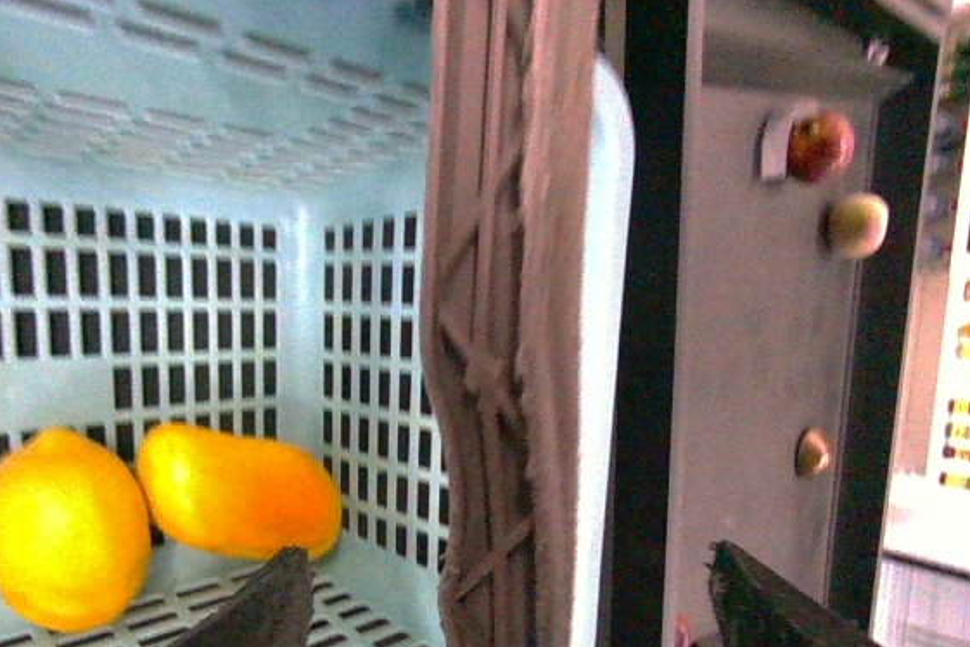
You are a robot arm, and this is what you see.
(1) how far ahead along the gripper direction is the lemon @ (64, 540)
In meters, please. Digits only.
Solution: 0.142
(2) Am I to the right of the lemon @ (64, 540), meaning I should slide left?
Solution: Yes.
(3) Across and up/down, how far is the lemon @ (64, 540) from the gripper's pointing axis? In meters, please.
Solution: 0.162 to the left; 0.113 down
